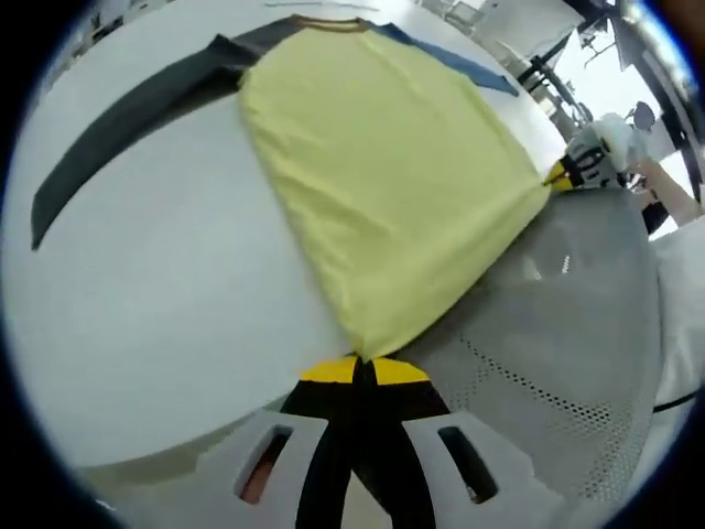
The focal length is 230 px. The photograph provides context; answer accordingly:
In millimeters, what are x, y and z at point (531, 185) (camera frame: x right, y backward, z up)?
(241, -256, 102)

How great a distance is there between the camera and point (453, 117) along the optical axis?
0.747ft

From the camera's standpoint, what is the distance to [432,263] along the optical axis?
0.16 m

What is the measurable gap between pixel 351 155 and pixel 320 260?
8.3 cm

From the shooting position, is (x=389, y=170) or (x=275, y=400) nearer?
(x=275, y=400)

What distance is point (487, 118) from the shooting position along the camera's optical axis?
10.23 inches

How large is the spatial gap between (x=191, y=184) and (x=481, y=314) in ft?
0.79

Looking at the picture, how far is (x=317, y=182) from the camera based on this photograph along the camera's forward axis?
0.483ft

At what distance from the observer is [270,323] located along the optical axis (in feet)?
0.39

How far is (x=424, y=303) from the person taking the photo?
152mm

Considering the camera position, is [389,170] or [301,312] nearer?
[301,312]

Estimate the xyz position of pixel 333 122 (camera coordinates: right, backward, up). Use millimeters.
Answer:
(-23, -166, 109)

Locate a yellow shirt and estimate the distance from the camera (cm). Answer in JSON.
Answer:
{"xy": [386, 176], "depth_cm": 16.7}

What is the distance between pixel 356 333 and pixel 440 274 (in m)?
0.07

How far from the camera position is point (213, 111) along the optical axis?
0.14 metres

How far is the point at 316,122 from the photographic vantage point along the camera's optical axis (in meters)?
0.16

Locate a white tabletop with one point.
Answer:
[155,331]

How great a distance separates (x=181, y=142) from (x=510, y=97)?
62.4 centimetres

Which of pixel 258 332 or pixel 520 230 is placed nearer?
pixel 258 332
